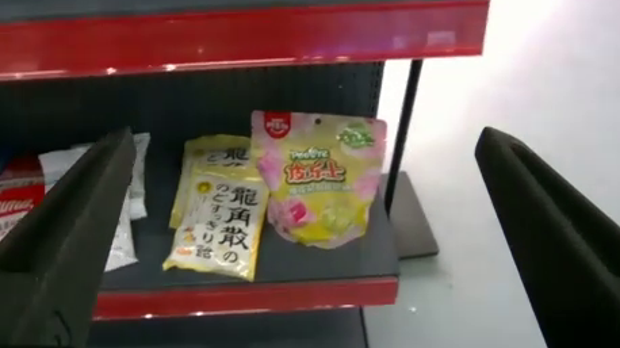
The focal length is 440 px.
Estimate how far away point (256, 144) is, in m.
0.580
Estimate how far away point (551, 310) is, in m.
0.092
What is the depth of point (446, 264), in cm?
117.3
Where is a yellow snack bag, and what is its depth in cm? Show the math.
Location: (317, 152)
Edge pixels: (263, 176), (377, 184)
Apparent span = sqrt((377 - 263)^2 + (184 - 176)^2) = 114 px
Real span ≈ 15.1 cm
Distance = focal length * real span / apparent span = 440 * 15.1 / 114 = 58.3 cm
